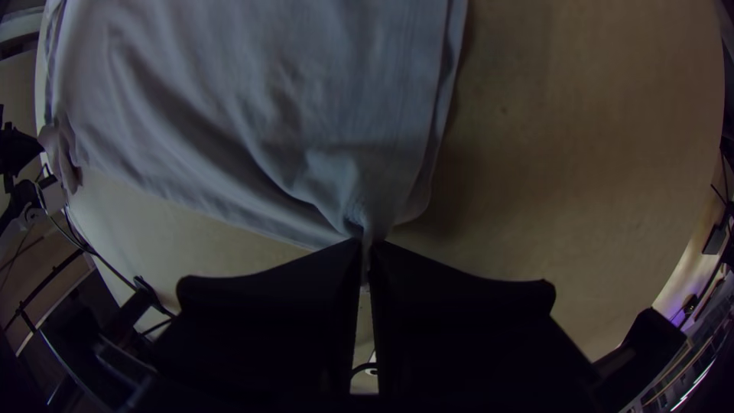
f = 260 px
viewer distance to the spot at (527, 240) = 12 centimetres
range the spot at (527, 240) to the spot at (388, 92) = 11 centimetres
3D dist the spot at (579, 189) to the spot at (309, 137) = 14 centimetres
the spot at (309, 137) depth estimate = 11 centimetres
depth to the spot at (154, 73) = 11 centimetres
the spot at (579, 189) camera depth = 11 centimetres
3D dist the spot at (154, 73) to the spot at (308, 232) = 13 centimetres
